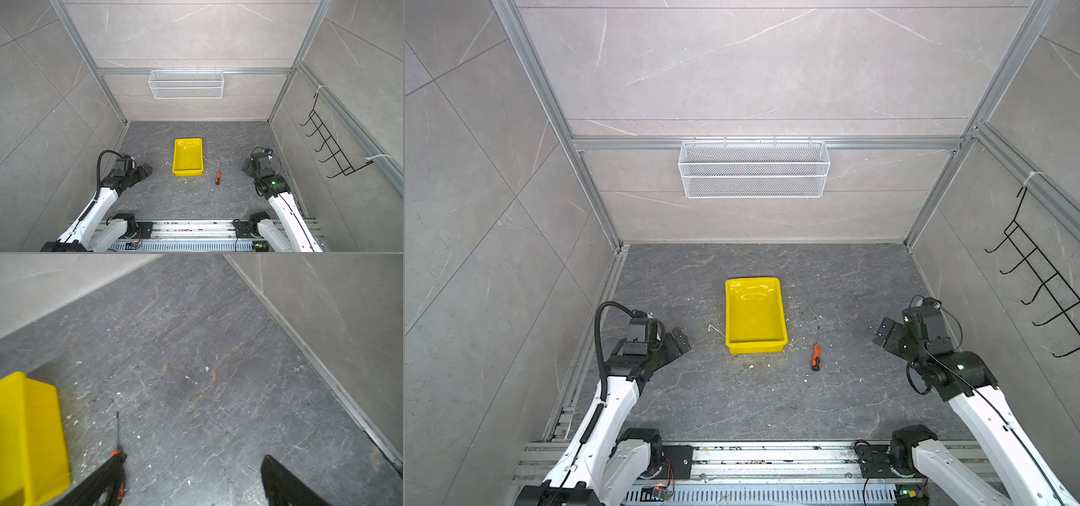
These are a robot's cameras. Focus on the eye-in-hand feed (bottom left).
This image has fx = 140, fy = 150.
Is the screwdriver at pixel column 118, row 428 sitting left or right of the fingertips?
left

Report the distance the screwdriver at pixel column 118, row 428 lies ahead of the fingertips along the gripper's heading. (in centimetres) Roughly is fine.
16 cm

